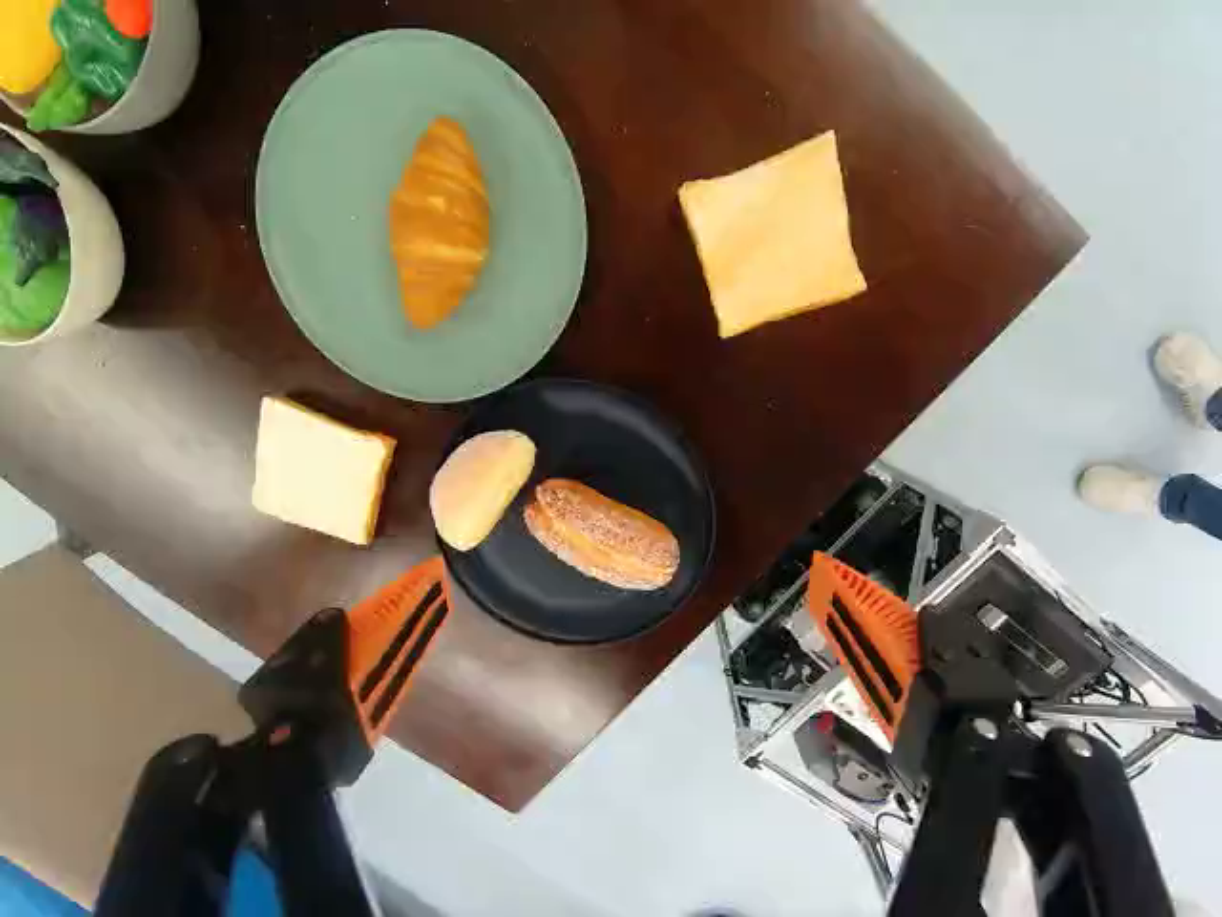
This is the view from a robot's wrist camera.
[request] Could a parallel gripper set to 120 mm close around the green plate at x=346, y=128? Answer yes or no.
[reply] no
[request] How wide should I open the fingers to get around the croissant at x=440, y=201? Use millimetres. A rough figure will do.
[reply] approximately 69 mm
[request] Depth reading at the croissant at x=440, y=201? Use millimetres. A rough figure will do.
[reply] approximately 320 mm
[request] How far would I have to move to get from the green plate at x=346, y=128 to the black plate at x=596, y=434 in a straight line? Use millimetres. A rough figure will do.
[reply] approximately 291 mm
